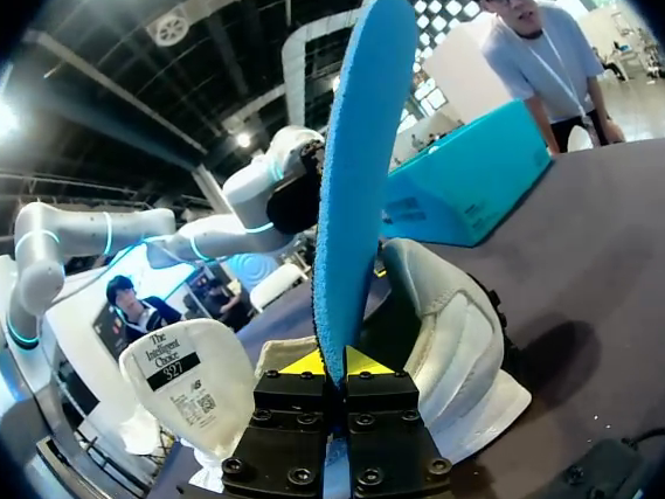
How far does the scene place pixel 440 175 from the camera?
0.280 metres

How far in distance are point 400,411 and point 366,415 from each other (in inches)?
0.50

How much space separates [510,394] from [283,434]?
13.0 cm

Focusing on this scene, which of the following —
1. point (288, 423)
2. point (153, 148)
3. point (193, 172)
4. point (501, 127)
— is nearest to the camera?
point (288, 423)

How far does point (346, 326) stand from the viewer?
0.335 ft

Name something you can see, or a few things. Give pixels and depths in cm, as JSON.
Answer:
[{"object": "paper tag", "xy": [187, 380], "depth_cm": 11.0}]

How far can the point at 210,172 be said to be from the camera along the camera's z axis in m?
5.850

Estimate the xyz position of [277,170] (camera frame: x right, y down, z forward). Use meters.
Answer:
(-0.087, -0.126, 0.368)

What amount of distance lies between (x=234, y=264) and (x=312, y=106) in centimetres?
541.9

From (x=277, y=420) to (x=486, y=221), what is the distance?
339 millimetres

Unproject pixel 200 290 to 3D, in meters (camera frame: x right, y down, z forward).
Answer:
(-2.096, 0.631, 3.466)

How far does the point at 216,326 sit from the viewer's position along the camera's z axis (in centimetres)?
12.7

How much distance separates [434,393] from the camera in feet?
0.297

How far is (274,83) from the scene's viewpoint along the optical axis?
4704mm

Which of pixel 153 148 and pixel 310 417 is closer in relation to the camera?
pixel 310 417

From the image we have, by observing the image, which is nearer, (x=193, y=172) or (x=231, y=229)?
(x=231, y=229)

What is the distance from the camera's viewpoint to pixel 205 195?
5824mm

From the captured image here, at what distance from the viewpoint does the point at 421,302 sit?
11.4cm
